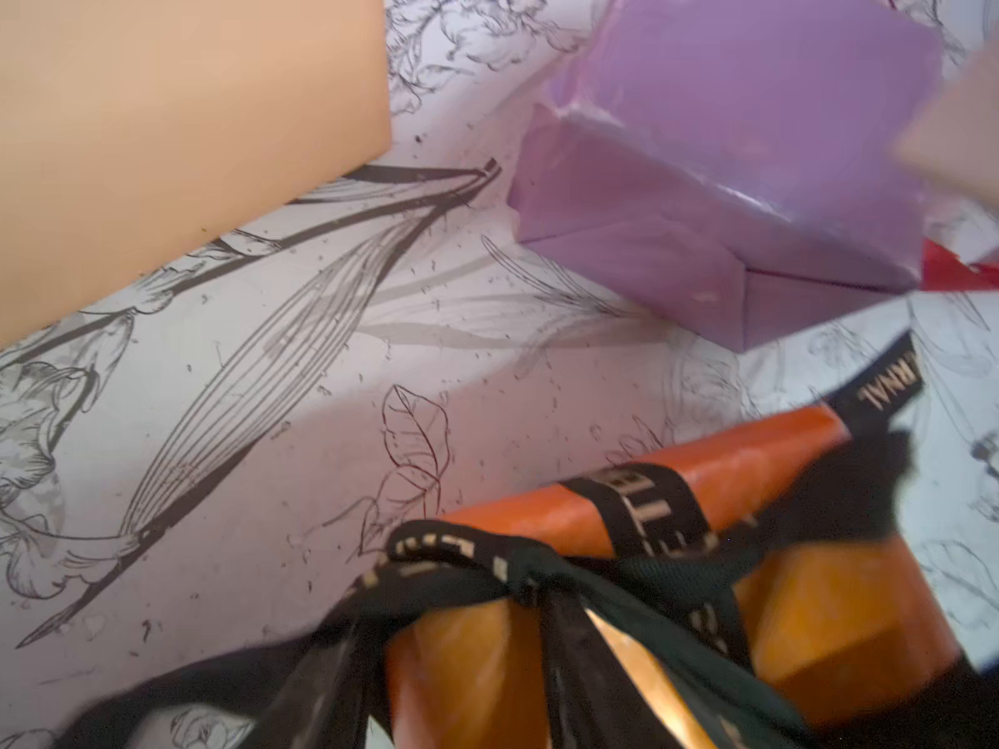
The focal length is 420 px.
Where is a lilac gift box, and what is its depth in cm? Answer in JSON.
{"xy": [712, 183], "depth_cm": 14.2}
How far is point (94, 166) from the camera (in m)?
0.136
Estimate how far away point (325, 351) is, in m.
0.190
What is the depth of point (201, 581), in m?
0.158
